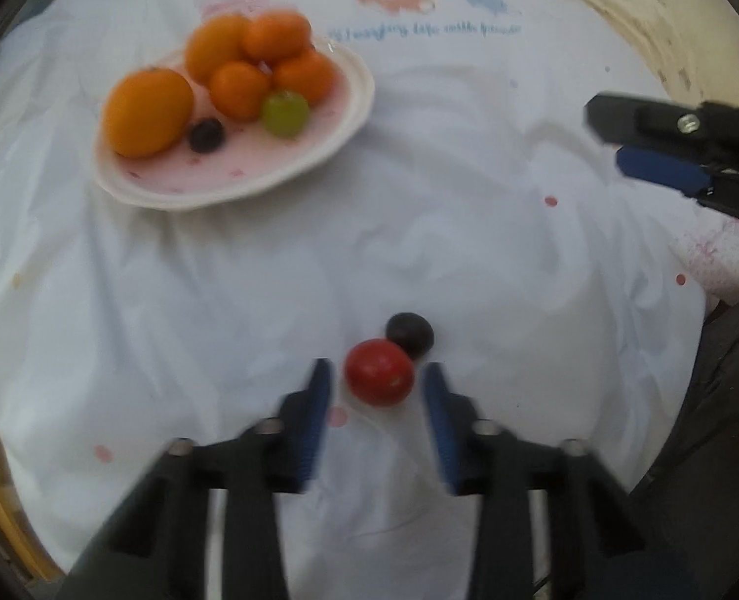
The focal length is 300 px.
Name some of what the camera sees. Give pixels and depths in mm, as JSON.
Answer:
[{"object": "dark grape", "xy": [410, 333], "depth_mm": 142}]

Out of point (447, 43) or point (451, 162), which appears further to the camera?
point (447, 43)

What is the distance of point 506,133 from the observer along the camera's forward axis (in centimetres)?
19.2

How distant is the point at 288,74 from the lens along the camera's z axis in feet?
0.484

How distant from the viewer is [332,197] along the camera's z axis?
0.161 metres

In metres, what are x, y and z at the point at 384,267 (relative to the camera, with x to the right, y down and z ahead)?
(0.008, -0.017, 0.158)

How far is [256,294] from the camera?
0.142m

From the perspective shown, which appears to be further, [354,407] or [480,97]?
[480,97]

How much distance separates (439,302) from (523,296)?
0.052 m

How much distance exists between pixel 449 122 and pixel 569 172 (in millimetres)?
113

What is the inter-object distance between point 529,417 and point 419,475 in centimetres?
6.4

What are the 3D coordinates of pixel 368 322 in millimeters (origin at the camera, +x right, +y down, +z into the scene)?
(0, 11, 150)

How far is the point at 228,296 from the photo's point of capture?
0.138 metres

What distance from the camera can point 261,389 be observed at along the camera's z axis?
0.430 feet

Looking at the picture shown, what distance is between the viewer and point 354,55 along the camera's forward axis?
17.0cm

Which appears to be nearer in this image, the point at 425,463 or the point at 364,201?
the point at 425,463

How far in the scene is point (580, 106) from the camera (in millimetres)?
217

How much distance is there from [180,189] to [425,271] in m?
0.146
